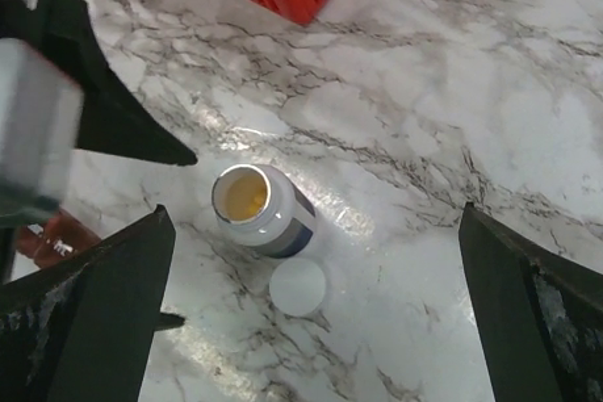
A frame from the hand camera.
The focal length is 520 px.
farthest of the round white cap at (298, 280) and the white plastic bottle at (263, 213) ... the round white cap
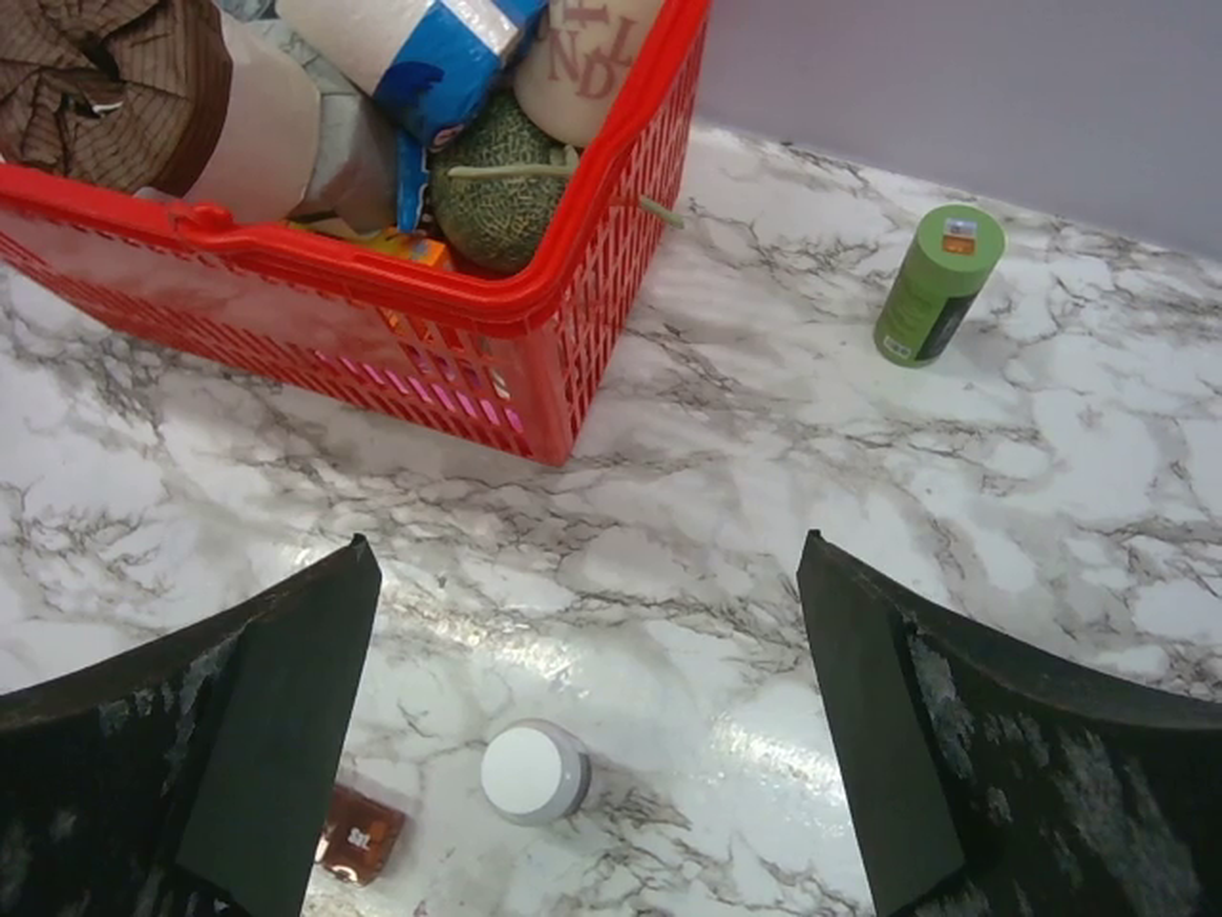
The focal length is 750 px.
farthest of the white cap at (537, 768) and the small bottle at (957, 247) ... the small bottle
